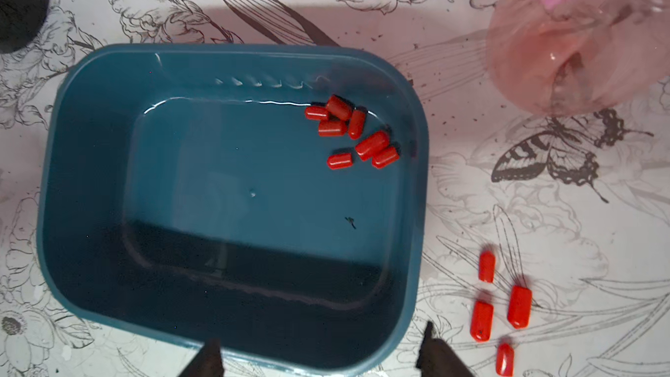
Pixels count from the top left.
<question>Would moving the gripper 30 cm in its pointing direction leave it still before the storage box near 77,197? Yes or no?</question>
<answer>No</answer>
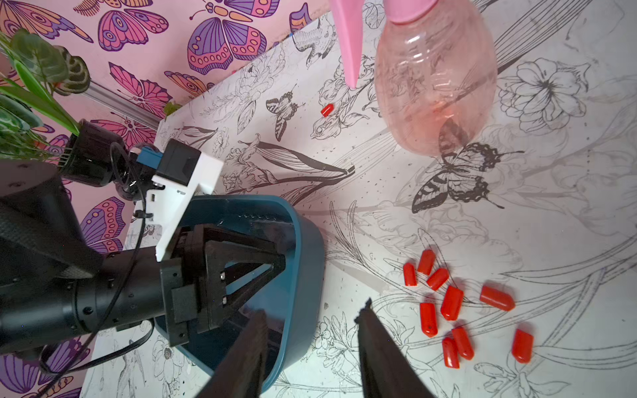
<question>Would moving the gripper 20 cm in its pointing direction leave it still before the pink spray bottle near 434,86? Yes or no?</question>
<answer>No</answer>
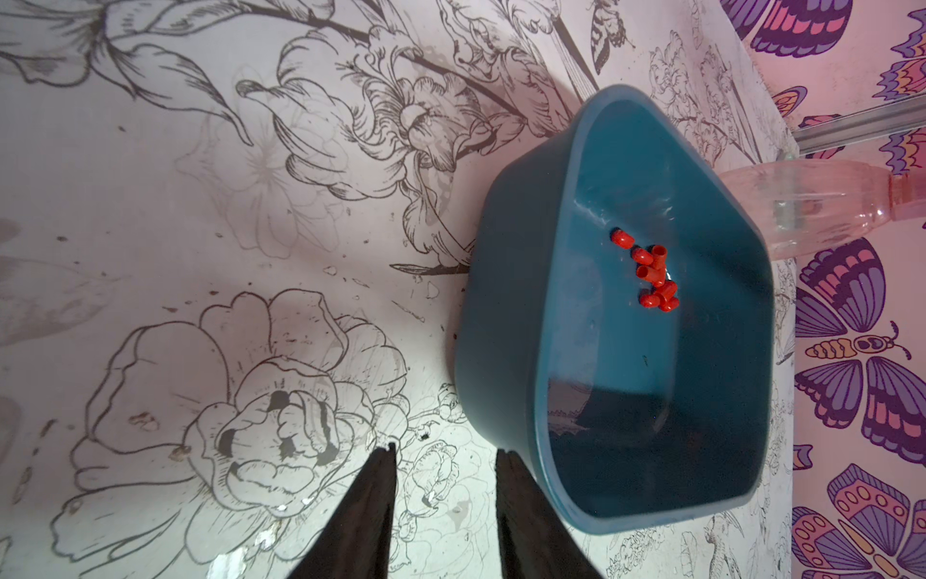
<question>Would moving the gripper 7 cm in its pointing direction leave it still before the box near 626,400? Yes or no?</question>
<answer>Yes</answer>
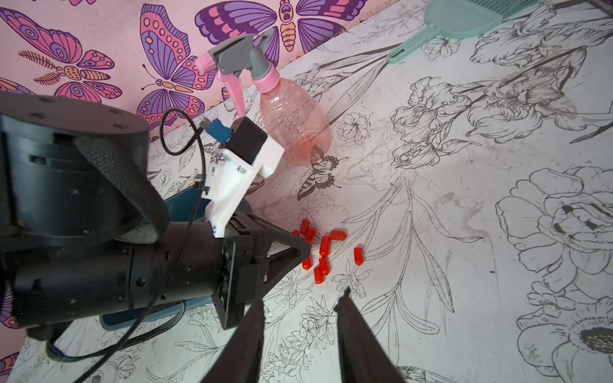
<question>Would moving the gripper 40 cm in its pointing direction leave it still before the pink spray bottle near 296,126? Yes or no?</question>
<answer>No</answer>
